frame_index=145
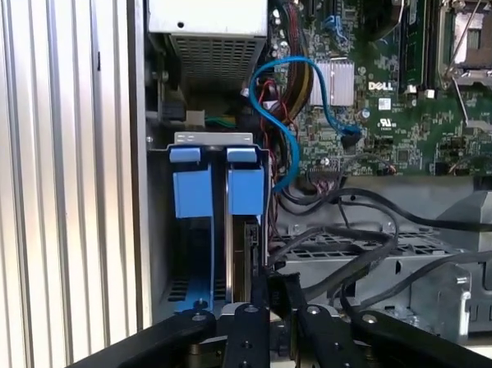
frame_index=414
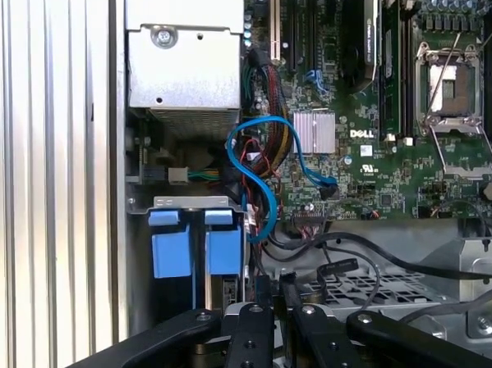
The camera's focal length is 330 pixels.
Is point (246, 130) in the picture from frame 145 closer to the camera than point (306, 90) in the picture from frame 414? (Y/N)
Y
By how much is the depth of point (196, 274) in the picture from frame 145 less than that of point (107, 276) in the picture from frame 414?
0.054 m
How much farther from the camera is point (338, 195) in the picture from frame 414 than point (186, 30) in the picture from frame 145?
0.174 m
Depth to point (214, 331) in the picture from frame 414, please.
about 0.107 m
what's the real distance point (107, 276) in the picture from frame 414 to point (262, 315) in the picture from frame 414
about 0.270 m
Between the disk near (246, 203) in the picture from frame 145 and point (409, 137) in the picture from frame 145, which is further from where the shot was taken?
point (409, 137) in the picture from frame 145
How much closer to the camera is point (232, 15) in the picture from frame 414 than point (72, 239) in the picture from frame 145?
0.138 m
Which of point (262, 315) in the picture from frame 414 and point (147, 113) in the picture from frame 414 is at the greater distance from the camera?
point (147, 113) in the picture from frame 414
